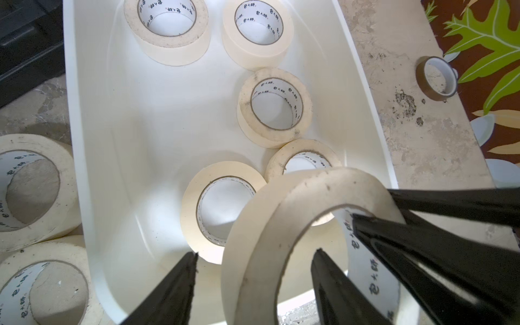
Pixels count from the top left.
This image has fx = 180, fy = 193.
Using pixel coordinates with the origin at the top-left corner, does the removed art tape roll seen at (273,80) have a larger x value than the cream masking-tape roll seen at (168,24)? yes
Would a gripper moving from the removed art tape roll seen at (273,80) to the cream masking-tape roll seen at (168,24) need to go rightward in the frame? no
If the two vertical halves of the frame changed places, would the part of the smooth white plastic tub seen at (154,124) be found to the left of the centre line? no
